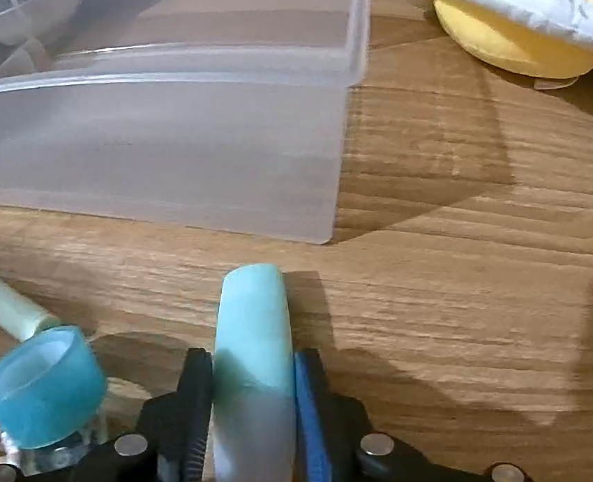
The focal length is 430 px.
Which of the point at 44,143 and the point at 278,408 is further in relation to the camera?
the point at 44,143

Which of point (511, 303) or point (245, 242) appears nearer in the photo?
point (511, 303)

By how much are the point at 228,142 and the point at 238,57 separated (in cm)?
14.9

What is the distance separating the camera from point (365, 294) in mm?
146

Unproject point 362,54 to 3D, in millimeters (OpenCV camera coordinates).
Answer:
(18, -48, 103)

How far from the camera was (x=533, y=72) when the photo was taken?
0.667 ft

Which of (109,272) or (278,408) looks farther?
(109,272)

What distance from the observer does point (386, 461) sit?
0.07 metres

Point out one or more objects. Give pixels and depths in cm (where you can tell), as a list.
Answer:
- wooden table [499, 282]: 14.6 cm
- mint tube [252, 353]: 11.5 cm
- tape roll [42, 387]: 9.4 cm
- clear bin [130, 143]

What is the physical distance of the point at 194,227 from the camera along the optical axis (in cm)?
16.7

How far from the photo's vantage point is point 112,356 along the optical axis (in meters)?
0.13

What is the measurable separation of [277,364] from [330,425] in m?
0.03

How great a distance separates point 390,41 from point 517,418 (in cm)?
23.2

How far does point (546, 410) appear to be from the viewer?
11.6 cm

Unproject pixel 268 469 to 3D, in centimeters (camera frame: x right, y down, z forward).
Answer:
(-0.6, 5.9, 10.1)

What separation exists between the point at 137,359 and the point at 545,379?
0.453 feet

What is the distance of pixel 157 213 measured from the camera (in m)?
0.16

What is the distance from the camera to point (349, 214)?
0.17m
